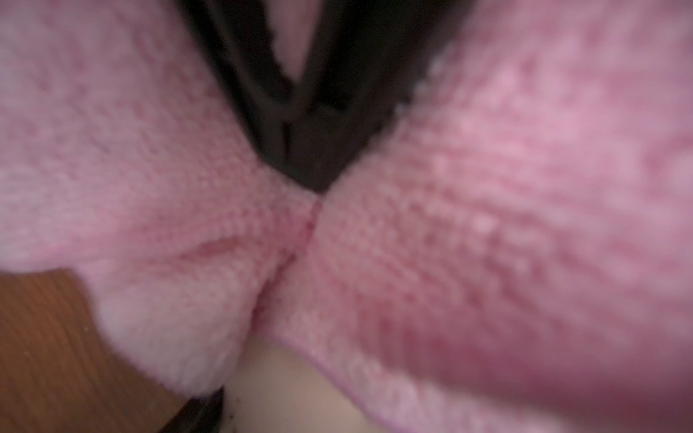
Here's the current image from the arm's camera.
### Tell me the distance between the point at <119, 380> and the point at <112, 398>. Report lengths in millimetres. No need to be exact. Say it as you would aloud.
Seven millimetres

### Need depth of the point at <119, 380> from the camera. Report lengths in millimetres. No need to be exact. Say it as you would aloud.
One hundred two millimetres

### How far does the point at <70, 322> lie from the point of view of this shot, in millimetres? No need to be exact. Say it as you would aloud.
One hundred eight millimetres

### From where this photo was taken, how far away is the point at <112, 398>, in millimetres? No need to be exact. Say it as you would aloud.
One hundred one millimetres

### What's the camera's distance to the point at <114, 415>, in millimetres? No need to be exact. Say it as you would aloud.
Ninety-nine millimetres

